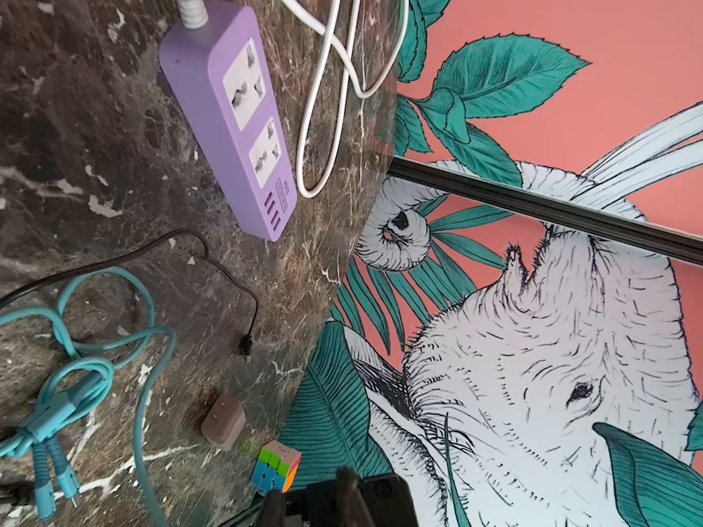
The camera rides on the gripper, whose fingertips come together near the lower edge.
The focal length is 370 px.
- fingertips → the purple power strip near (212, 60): 189 mm
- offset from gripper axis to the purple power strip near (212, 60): 49 mm left, 102 mm up
